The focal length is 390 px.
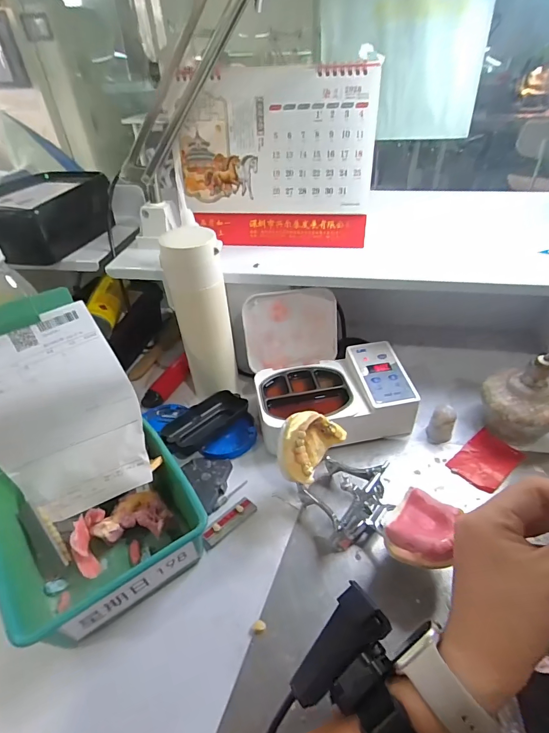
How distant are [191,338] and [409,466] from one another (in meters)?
0.309

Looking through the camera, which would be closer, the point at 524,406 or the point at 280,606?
the point at 280,606

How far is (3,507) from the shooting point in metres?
0.385

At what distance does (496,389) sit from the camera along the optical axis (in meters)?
0.456

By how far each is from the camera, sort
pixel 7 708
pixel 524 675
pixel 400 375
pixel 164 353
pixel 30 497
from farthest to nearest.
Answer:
pixel 164 353, pixel 400 375, pixel 30 497, pixel 7 708, pixel 524 675

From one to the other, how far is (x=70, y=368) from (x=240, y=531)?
239mm

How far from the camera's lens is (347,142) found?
1.567 feet

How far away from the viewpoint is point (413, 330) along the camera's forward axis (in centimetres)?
86.3

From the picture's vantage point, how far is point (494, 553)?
22.1 centimetres

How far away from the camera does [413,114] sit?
546 millimetres

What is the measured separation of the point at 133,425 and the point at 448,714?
13.49 inches

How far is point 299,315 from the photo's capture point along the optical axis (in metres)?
0.516

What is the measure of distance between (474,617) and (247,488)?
0.267 metres

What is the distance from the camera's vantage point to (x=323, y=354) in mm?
544

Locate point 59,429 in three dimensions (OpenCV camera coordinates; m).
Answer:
(-0.222, 0.066, 0.406)

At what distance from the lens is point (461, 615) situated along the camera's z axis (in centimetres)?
22.2

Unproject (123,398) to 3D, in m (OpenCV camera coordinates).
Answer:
(-0.159, 0.035, 0.414)

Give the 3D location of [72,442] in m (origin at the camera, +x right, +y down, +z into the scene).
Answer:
(-0.213, 0.081, 0.412)

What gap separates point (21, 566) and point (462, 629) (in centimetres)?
36.7

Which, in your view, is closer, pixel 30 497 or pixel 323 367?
pixel 30 497

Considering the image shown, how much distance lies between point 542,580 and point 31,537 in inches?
17.43

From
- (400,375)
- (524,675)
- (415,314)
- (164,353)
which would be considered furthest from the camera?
(415,314)

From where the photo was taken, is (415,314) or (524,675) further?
(415,314)
